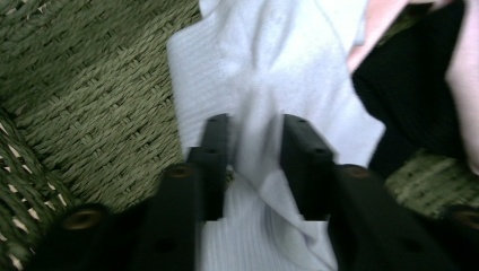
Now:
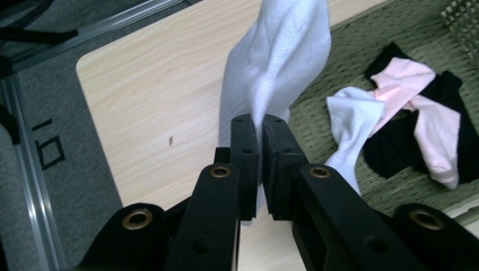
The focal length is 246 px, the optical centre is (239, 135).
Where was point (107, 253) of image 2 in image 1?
on the gripper
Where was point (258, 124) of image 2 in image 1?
moved
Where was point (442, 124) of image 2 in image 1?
out of view
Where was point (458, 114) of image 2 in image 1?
out of view
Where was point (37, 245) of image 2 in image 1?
out of view
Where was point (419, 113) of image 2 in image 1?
[468, 10]
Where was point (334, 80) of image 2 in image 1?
out of view
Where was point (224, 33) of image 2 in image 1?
out of view
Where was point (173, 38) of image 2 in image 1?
out of view
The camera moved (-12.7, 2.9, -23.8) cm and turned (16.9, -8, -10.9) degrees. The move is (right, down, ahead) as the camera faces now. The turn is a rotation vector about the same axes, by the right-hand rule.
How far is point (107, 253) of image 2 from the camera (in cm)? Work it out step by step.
Same point in image 1: it moves with the camera, so can't triangulate
Depth ≈ 5.1 cm
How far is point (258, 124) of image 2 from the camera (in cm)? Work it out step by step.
Same point in image 1: it moved, so can't triangulate
Depth ≈ 12.0 cm
